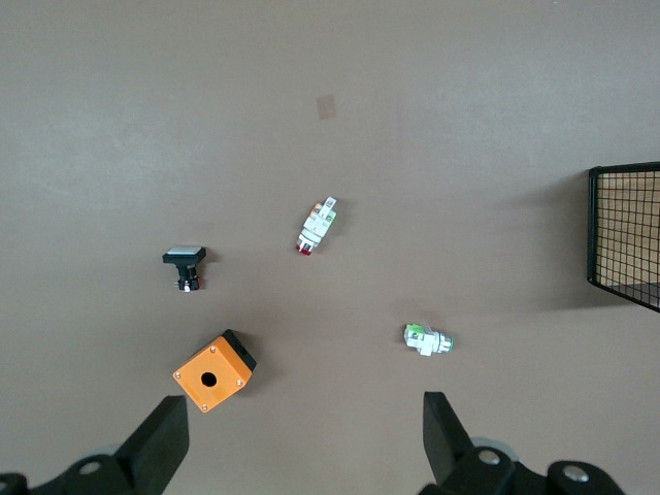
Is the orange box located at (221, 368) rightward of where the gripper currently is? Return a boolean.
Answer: False
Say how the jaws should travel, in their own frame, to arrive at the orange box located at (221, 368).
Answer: Left by 14.0 cm / down by 12.6 cm / forward by 35.9 cm
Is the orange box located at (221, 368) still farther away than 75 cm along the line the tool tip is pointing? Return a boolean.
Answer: False
